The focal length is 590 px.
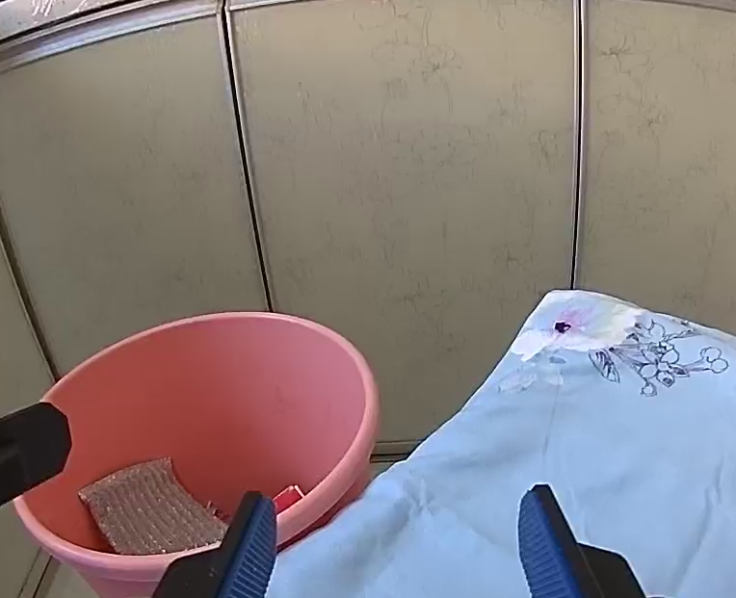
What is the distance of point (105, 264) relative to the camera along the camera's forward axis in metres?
0.759

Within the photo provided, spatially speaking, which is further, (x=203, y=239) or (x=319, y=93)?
(x=203, y=239)

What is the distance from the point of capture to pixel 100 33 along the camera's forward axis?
611 millimetres

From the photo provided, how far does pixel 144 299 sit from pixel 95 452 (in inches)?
17.07

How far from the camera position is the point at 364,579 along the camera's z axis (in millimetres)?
226

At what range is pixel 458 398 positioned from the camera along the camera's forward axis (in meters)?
0.843

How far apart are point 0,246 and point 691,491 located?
0.853 m

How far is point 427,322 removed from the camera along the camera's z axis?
78.5cm

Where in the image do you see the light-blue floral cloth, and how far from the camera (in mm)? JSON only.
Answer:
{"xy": [732, 466], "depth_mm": 253}

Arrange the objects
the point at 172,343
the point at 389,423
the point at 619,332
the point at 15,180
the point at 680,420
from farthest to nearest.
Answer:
the point at 389,423 → the point at 15,180 → the point at 172,343 → the point at 619,332 → the point at 680,420

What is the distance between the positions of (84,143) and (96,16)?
0.535 ft

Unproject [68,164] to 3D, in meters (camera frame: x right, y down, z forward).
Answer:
(-0.388, -0.181, 0.690)

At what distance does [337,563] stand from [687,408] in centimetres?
20.9

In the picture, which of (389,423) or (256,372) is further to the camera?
(389,423)

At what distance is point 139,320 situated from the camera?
798 millimetres

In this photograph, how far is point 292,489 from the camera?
436mm

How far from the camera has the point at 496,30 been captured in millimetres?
604

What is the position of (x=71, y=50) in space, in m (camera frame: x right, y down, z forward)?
(-0.364, -0.311, 0.619)
